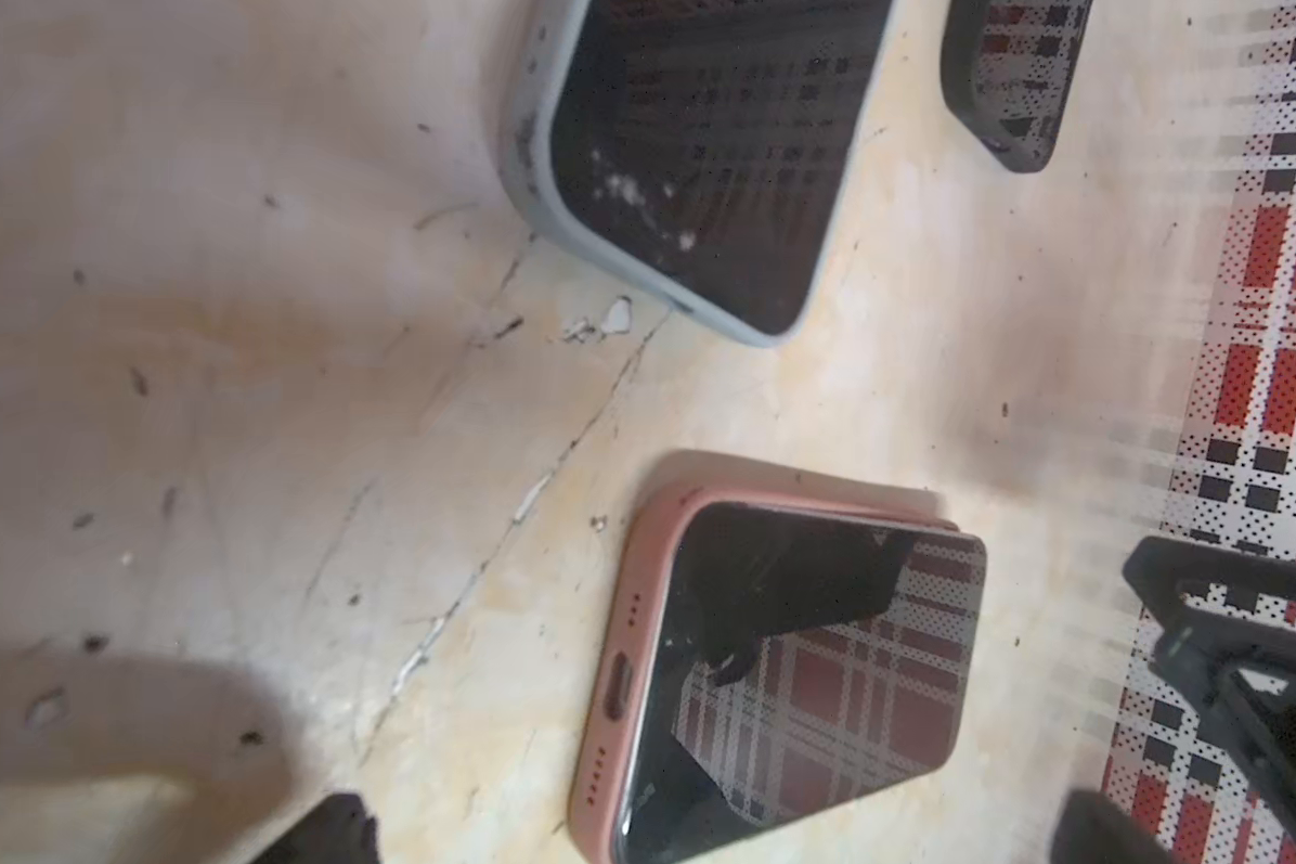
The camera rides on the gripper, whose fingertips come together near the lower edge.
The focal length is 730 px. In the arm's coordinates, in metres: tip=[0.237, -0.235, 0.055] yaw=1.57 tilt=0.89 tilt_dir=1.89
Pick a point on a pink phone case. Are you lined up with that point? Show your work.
Pink phone case: at (623, 679)
Where the gripper would land if lowered straight down: (493, 700)
Offset right in the image ~ 0.025 m
Offset up in the image ~ -0.006 m (measured in the arm's xy plane; from this camera angle, the point appears above the landing spot)
Image right, in the arm's axes = (cos(yaw), sin(yaw)) = (cos(1.57), sin(1.57)) = (0.001, 1.000)
Image up, in the arm's axes = (-sin(yaw), cos(yaw)) = (-1.000, 0.001)
Move = offset right * image right + offset up * image up = 0.025 * (0.001, 1.000) + (-0.006) * (-1.000, 0.001) = (0.006, 0.025) m
New position = tip + move = (0.237, -0.235) + (0.006, 0.025) = (0.243, -0.210) m
Length of the move = sqrt(0.006**2 + 0.025**2) = 0.026 m
Lined up (within 0.02 m)? 0.026 >= 0.02, so no
